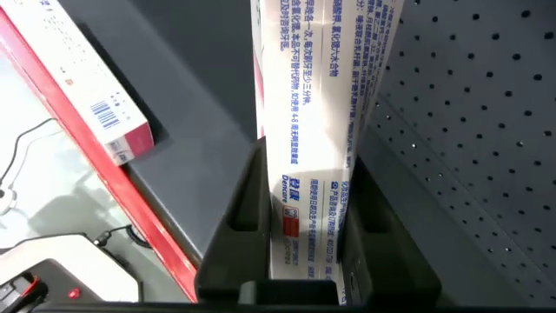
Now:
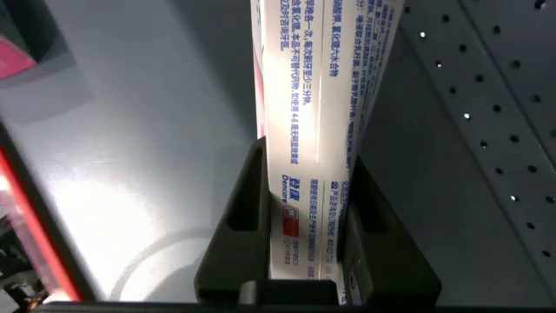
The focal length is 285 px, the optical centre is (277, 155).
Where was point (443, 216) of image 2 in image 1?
[394, 198]
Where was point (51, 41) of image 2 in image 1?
[158, 131]
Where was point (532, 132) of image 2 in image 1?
[423, 141]
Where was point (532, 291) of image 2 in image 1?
[457, 235]
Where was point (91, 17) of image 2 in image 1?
[177, 115]
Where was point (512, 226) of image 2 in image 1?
[435, 198]
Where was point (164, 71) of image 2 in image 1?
[222, 139]
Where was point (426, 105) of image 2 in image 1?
[369, 136]
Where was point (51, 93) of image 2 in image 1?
[163, 160]
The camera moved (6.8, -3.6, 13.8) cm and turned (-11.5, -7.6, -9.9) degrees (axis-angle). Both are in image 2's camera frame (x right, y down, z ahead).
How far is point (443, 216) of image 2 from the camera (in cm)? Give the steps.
Same point in image 1: (394, 198)
Lens distortion: small
Without the rotation = (394, 198) rotated by (11.5, 7.6, 9.9) degrees = (433, 165)
Shift in y = 165 - 216 = -51 px
Pixels from centre = 165 - 155 = 10 px
Depth = (focal length * move down - pixels from centre * move ahead) / shift = (285 * (-3.6) - 10 * 13.8) / (-51) = (-1026 - 138) / (-51) = -1164 / (-51) = 22.8 cm
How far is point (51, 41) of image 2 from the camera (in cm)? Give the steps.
Same point in image 1: (158, 131)
Lens distortion: small
Without the rotation = (158, 131) rotated by (11.5, 7.6, 9.9) degrees = (207, 57)
Shift in x = 207 - 51 = 156 px
Pixels from centre = 207 - 277 = -70 px
Depth = (focal length * move right - pixels from centre * move ahead) / shift = (285 * 6.8 - (-70) * 13.8) / 156 = (1938 - (-966)) / 156 = 2904 / 156 = 18.6 cm
